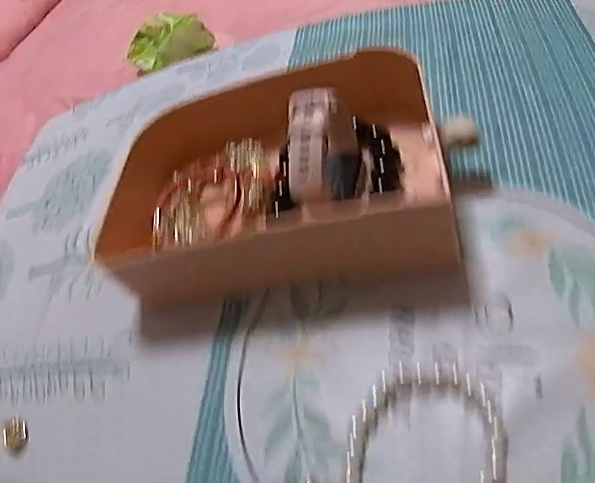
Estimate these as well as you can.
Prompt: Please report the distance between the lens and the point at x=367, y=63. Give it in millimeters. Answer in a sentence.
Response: The point at x=367, y=63 sits 290 mm from the camera.

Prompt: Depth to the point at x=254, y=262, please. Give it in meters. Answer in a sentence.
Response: Along the camera's viewing axis, the point at x=254, y=262 is 0.239 m out.

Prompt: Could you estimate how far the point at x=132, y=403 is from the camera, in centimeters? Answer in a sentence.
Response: The distance from the camera to the point at x=132, y=403 is 24.5 cm.

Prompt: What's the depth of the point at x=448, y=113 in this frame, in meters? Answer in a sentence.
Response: The distance between the lens and the point at x=448, y=113 is 0.301 m.

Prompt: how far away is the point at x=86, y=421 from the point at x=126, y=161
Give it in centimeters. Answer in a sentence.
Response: From the point at x=126, y=161 to the point at x=86, y=421 it is 15.6 cm.

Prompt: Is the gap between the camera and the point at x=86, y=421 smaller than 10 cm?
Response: No

